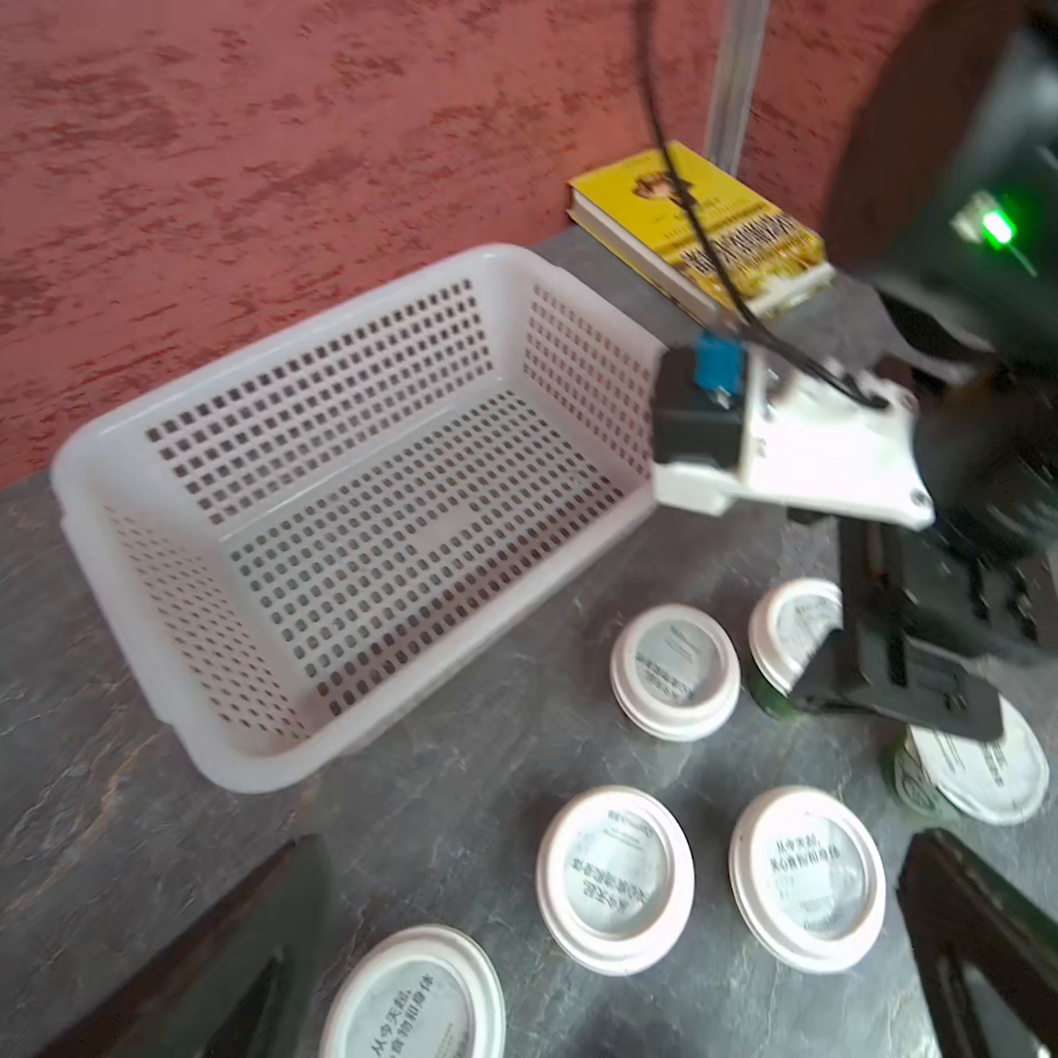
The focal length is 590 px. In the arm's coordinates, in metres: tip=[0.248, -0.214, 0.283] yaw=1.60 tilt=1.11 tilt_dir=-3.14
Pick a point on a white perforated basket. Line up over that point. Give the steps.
White perforated basket: at (326, 512)
Going straight down, the gripper lands at: (592, 946)
Error right in the picture: about -0.207 m
Error up in the picture: about 0.261 m
Picture right, in the arm's axes = (cos(yaw), sin(yaw)) = (cos(1.60), sin(1.60)) = (-0.029, 1.000)
Picture up, in the arm's axes = (-sin(yaw), cos(yaw)) = (-1.000, -0.029)
Move = error right * picture right + error up * picture up = -0.207 * (-0.029, 1.000) + 0.261 * (-1.000, -0.029) = (-0.255, -0.215) m
Goal = tip + move = (0.248, -0.214) + (-0.255, -0.215) = (-0.007, -0.429) m
Length of the move = sqrt((-0.255)^2 + (-0.215)^2) = 0.334 m
Lined up before the move (within 0.02 m)? 0.334 >= 0.02, so no
